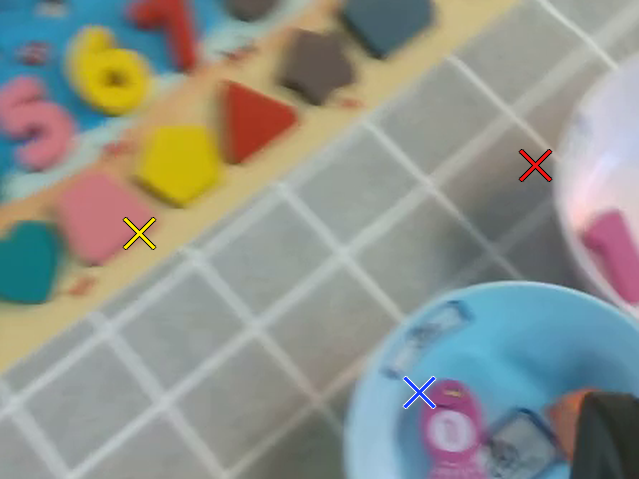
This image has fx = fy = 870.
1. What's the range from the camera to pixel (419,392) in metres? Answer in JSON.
{"estimate_m": 0.332}
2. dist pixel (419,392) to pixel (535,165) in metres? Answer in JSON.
{"estimate_m": 0.109}
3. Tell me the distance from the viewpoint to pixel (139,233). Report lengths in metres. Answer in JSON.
{"estimate_m": 0.375}
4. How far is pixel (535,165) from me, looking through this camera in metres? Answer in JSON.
{"estimate_m": 0.366}
